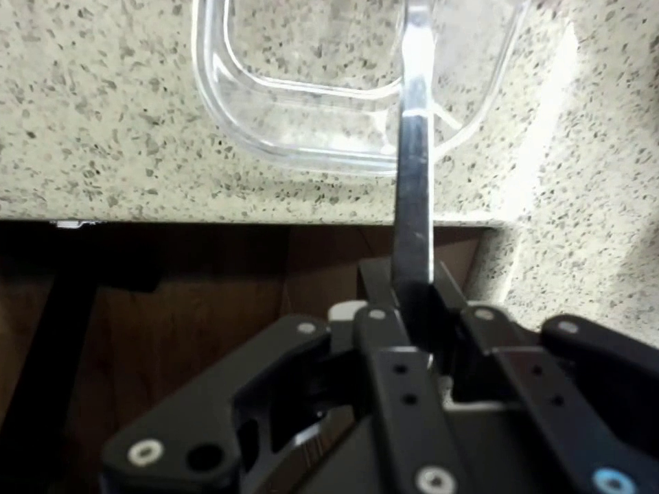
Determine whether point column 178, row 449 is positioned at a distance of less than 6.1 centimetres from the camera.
no
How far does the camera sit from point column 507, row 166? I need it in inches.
12.3 inches
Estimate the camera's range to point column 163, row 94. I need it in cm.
24.3 centimetres
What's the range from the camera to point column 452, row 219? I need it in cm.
32.6 centimetres
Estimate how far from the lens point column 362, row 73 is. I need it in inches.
10.2 inches
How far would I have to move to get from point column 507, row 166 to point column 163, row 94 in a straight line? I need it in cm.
20.3 centimetres
